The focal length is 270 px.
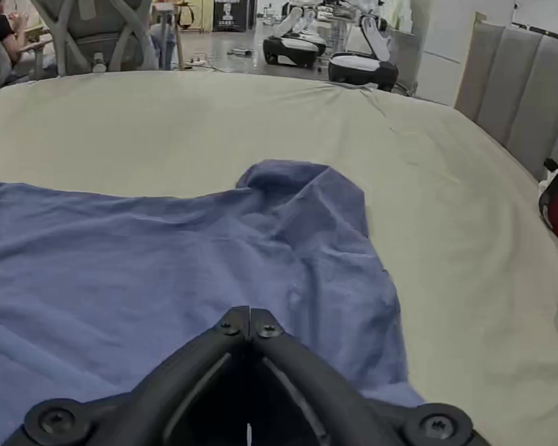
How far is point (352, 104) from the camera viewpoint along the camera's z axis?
652mm

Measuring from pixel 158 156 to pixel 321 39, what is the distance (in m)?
3.692

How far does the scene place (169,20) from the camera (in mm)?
1097

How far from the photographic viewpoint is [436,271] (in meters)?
0.270

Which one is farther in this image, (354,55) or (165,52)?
(354,55)

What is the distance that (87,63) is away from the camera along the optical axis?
0.787 m

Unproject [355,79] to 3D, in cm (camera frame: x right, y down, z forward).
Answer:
(76.5, -134.5, 233.3)

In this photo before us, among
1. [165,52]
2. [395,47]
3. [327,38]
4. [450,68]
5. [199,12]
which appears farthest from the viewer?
[199,12]

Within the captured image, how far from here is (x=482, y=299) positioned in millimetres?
244

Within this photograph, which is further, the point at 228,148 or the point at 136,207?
the point at 228,148

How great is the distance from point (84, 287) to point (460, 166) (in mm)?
615

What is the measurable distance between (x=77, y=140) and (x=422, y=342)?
0.584 meters

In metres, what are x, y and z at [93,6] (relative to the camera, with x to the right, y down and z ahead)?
(-0.651, -0.751, 0.605)

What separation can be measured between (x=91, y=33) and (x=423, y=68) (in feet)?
9.259

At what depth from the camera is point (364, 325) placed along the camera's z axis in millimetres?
204

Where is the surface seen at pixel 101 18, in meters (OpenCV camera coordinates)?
(-0.649, -0.745, 0.671)

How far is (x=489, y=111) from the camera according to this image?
0.635 metres

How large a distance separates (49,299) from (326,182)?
303 millimetres

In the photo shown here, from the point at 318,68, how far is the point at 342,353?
355.3 centimetres

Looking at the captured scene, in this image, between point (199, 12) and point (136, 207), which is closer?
point (136, 207)

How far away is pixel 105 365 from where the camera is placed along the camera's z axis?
0.518 ft

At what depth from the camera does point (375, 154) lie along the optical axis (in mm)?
454

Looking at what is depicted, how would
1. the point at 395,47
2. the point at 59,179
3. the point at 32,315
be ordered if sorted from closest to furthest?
the point at 32,315 < the point at 59,179 < the point at 395,47
